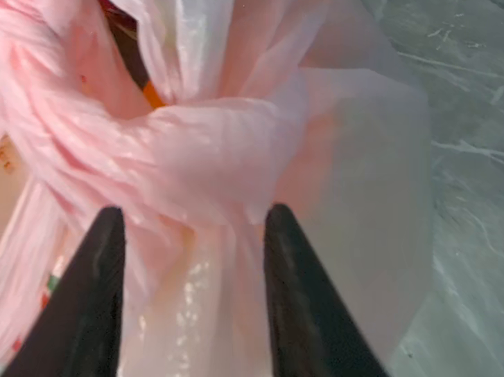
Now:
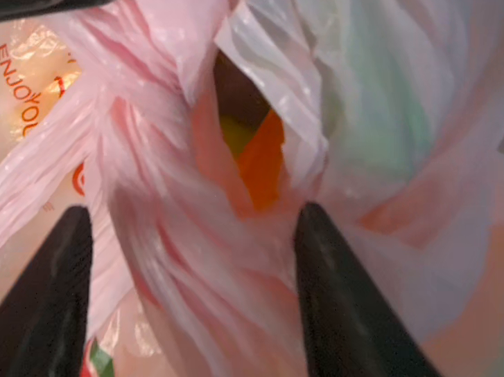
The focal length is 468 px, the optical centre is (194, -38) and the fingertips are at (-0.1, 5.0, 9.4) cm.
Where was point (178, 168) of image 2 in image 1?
[60, 91]
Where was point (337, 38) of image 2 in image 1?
out of view
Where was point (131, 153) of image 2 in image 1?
[24, 93]
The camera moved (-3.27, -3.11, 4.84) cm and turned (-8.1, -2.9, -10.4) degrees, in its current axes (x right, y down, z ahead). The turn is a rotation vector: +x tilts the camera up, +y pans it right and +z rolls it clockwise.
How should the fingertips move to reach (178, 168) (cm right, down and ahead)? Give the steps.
In image 1: (60, 91)
Lens distortion: small
With the camera's turn undone = (60, 91) rotated by (8.1, 2.9, 10.4) degrees = (74, -2)
Shift in y = -2 − 168 = -170 px
Pixels from centre = -2 − (-38) = 36 px
Depth = (focal length × move down − pixels from centre × move ahead) / shift = (468 × (-3.11) − 36 × 4.84) / (-170) = (-1455.48 − 174.24) / (-170) = -1629.72 / (-170) = 9.6 cm
Right of the camera ≈ -0.3 cm
Down from the camera ≈ 4.0 cm
From the fingertips = (right, down, depth) − fingertips = (-0.3, 4.0, 9.6) − (-0.1, 5.0, 9.4) = (-0.2, -1.0, 0.2) cm
If I closed now, would that point be between the fingertips? maybe
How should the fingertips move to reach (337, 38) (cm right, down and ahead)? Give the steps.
In image 1: out of view, so can't triangulate
Depth by eye ≈ 10.0 cm
Right of the camera = (x − centre x) × depth / focal length = (337 − 194) × 10.0 / 468 = 3.1 cm
Down from the camera = (y − centre y) × depth / focal length = (38 − (-38)) × 10.0 / 468 = 1.6 cm
From the fingertips = (right, down, depth) − fingertips = (3.1, 1.6, 10.0) − (-0.1, 5.0, 9.4) = (3.2, -3.4, 0.6) cm
If I closed now, would that point be between the fingertips? no
